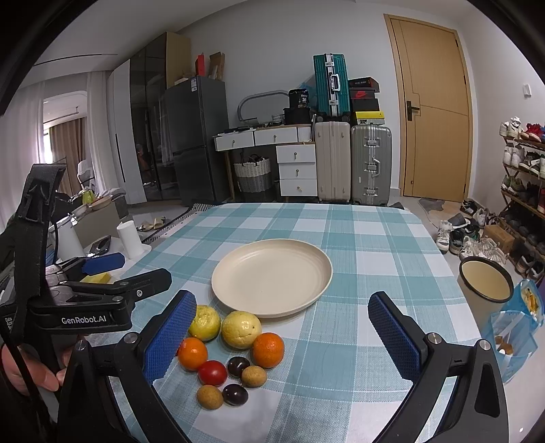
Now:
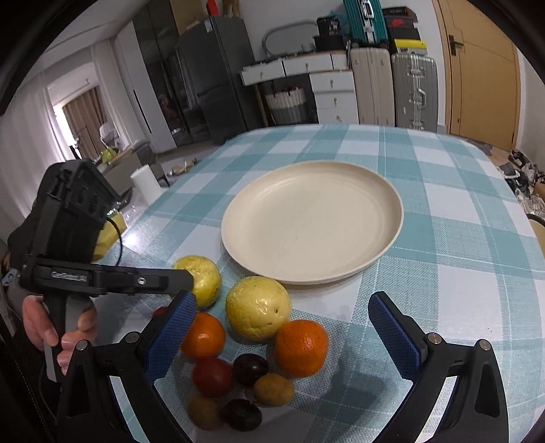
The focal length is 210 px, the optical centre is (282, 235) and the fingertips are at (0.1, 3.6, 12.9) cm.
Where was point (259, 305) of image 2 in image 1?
[243, 324]
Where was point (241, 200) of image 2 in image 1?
[223, 265]
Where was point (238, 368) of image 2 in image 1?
[230, 365]
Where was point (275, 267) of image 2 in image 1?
[249, 308]
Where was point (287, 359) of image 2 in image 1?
[261, 355]
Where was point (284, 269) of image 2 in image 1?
[256, 307]
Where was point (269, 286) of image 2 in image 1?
[249, 314]
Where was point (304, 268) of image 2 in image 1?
[267, 308]
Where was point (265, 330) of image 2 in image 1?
[247, 338]
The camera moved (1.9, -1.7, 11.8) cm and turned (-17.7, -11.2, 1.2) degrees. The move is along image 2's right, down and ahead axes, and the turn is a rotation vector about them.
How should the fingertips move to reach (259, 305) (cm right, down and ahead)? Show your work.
In image 1: (243, 324)
Lens distortion: too large to triangulate
Depth by eye ≈ 13.2 cm
Right of the camera ≈ -1.5 cm
Down from the camera ≈ 4.6 cm
From the fingertips = (right, down, depth) - fingertips = (-1.5, 4.6, 13.2) - (0.1, 3.6, 12.9) = (-1.6, 1.0, 0.3) cm
Between the fingers? yes
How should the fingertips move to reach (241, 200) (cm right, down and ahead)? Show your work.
In image 1: (223, 265)
Lens distortion: too large to triangulate
Depth by eye ≈ 26.1 cm
Right of the camera ≈ -5.2 cm
Down from the camera ≈ -4.6 cm
From the fingertips = (right, down, depth) - fingertips = (-5.2, -4.6, 26.1) - (0.1, 3.6, 12.9) = (-5.3, -8.2, 13.2) cm
Between the fingers? no
